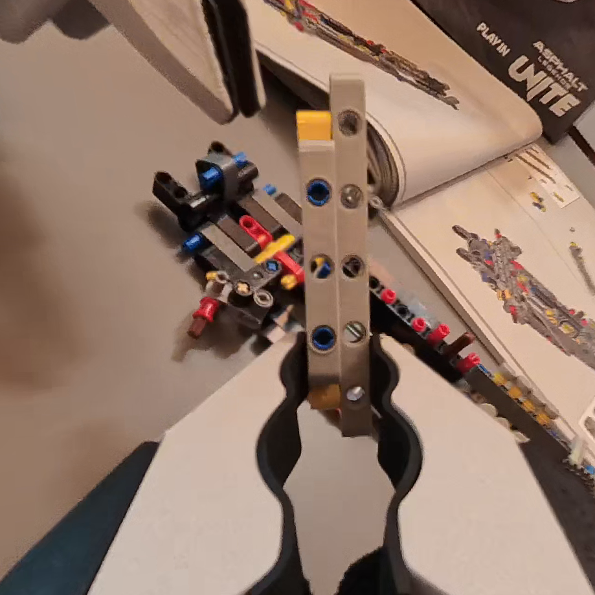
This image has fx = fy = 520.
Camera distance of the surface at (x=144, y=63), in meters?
0.280 meters
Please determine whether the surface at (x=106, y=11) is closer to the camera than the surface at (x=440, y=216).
yes
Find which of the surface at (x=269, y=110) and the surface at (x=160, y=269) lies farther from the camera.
the surface at (x=269, y=110)
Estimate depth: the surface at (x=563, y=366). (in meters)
0.272 meters
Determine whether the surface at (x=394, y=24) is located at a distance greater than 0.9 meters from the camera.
no
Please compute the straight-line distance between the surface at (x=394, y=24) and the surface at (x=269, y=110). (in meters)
0.165 meters
